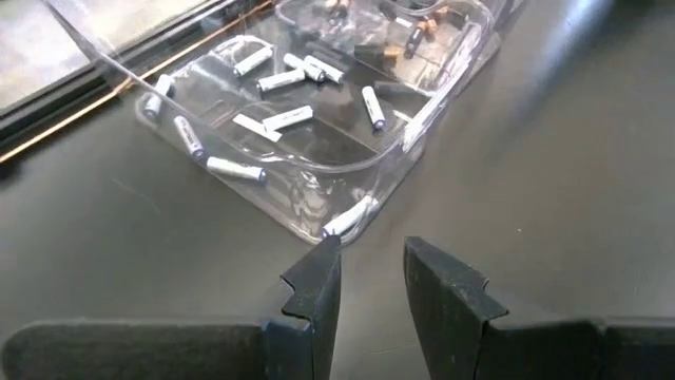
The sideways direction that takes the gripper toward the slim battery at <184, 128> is left.
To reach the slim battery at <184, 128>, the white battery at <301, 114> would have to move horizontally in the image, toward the left.
